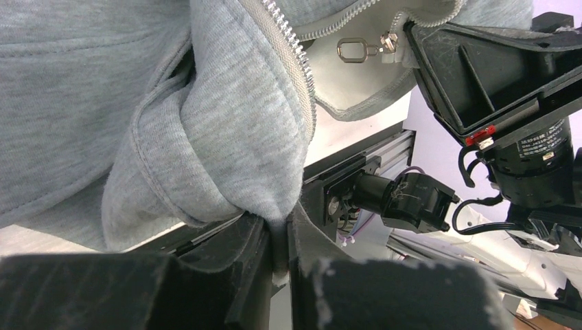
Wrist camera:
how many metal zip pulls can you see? I can see one metal zip pull.
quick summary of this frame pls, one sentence A grey zip-up garment is pinched in the black gripper jaws at the bottom, with more black robot hardware on the right.
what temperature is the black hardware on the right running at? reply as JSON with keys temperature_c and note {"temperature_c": null, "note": "can't tell temperature from a photo"}
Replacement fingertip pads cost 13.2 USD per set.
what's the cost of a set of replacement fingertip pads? 13.2 USD per set
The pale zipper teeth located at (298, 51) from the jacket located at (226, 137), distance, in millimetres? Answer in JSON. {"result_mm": 41}
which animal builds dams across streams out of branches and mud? Beavers build dams from branches and mud.
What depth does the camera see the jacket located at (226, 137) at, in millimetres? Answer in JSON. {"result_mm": 113}
